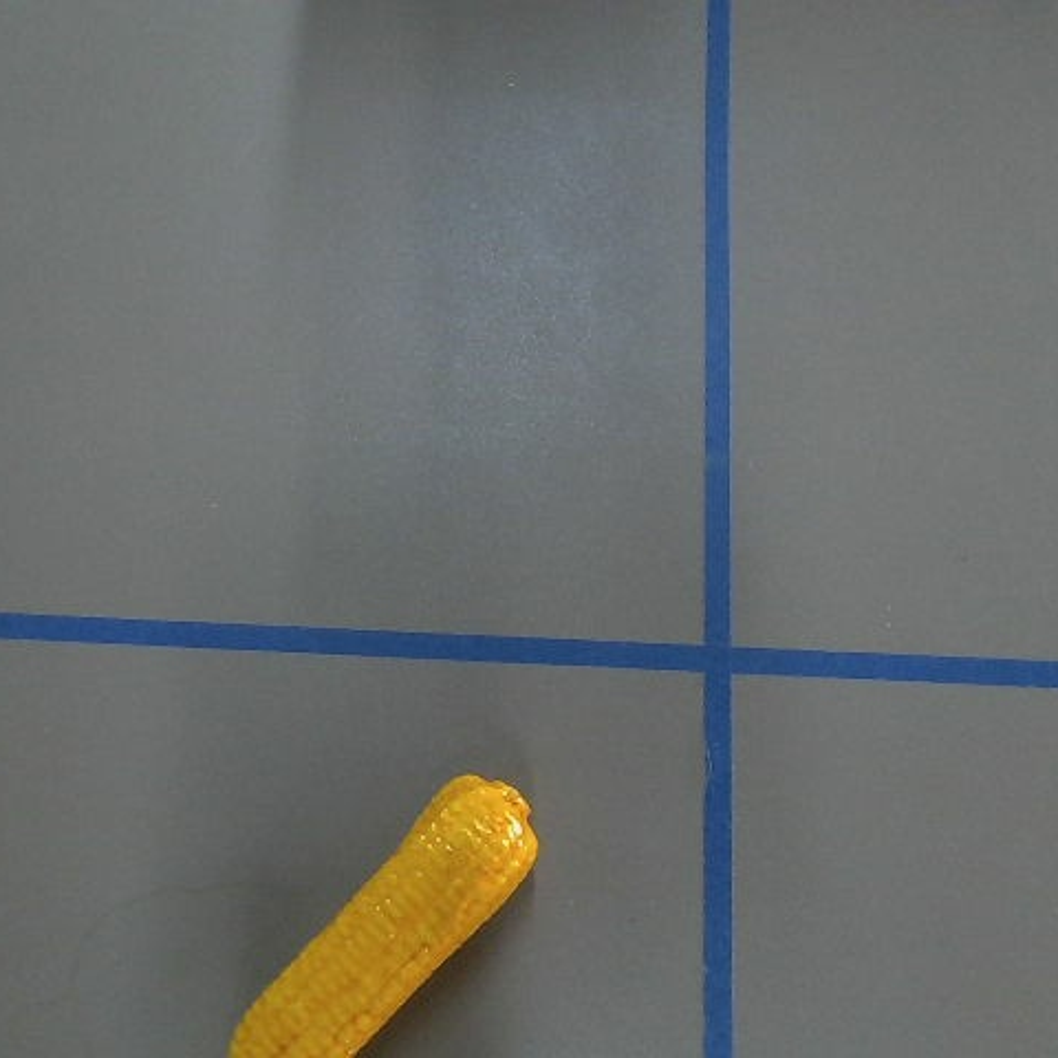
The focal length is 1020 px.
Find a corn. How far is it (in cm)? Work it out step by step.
Pixel: (391, 937)
Edge pixels: (349, 902), (432, 975)
Size in pixels = √((432 - 349)² + (975 - 902)²) = 111 px
True size ≈ 3.5 cm
Depth = focal length · true size / size in pixels = 1020 · 3.5 / 111 = 32.2 cm
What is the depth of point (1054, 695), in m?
0.38
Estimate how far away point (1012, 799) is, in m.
0.37
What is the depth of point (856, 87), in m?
0.44
